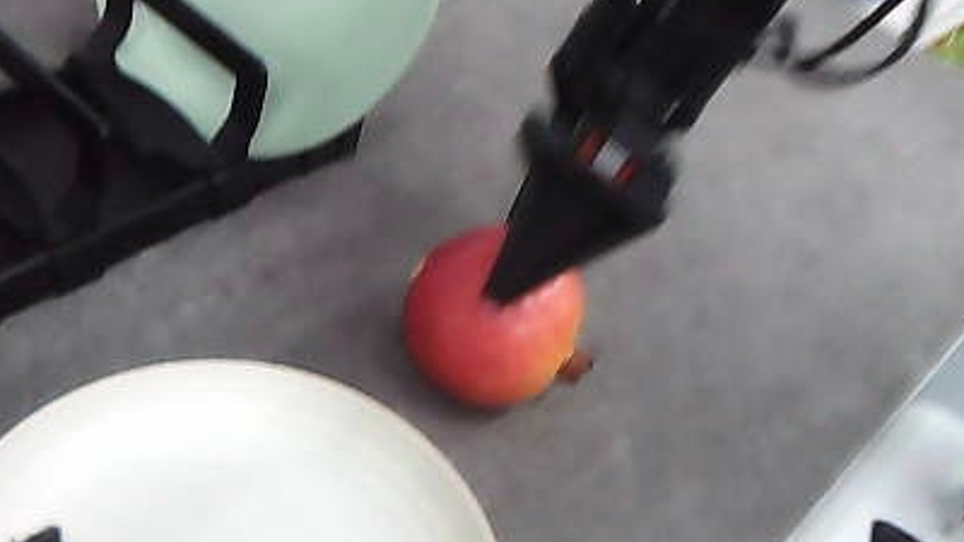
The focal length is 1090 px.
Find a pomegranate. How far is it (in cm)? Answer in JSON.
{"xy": [495, 355], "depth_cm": 47.6}
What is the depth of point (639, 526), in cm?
48.8
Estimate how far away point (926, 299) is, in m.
0.672
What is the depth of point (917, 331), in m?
0.648
